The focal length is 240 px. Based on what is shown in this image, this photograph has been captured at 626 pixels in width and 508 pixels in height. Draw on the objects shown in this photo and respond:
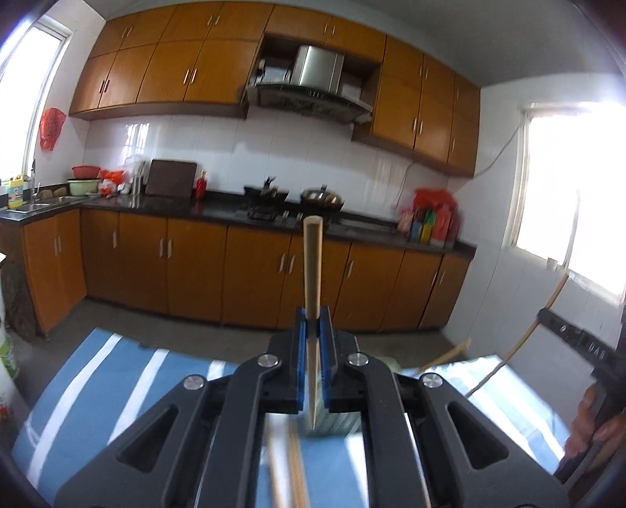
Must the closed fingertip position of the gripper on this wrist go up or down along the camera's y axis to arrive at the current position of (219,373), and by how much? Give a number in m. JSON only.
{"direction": "down", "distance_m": 0.208}

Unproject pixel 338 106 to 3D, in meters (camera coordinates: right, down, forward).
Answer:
(0.176, -1.001, 1.391)

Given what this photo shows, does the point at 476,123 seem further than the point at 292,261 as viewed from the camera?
Yes

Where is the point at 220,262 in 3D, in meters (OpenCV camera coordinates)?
(-0.552, 0.046, 1.373)

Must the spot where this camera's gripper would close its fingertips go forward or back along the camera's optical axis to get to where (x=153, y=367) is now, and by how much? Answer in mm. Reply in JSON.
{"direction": "forward", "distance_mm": 242}

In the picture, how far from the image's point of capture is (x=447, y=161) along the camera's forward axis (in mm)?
1684

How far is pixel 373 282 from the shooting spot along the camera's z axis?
162.5 cm

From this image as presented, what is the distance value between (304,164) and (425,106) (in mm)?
1128

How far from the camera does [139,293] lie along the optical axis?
131.4 cm

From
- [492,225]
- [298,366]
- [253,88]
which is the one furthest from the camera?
[492,225]

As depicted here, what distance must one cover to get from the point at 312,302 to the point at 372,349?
5.656ft

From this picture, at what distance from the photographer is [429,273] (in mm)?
1705

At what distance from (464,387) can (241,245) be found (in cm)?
128.3

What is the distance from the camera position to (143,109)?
4.120 feet

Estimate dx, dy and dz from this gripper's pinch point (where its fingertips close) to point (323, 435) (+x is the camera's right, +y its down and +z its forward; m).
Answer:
(0.020, 0.274, 0.195)

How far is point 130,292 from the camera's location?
129.7 cm

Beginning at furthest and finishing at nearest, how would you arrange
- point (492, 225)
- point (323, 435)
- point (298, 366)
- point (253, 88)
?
point (492, 225), point (253, 88), point (323, 435), point (298, 366)

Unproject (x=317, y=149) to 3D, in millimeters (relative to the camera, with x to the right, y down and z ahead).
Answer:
(38, -864, 1827)

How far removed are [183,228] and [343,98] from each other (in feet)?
4.215

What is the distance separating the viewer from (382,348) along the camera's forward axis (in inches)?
65.01

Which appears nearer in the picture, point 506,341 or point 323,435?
point 323,435

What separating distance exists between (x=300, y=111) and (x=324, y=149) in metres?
0.383

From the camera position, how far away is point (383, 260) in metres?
1.586

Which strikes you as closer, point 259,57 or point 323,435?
point 323,435

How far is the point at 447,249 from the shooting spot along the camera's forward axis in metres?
1.767

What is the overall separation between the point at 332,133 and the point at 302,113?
309mm

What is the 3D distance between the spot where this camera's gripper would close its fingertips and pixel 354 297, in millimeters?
1551
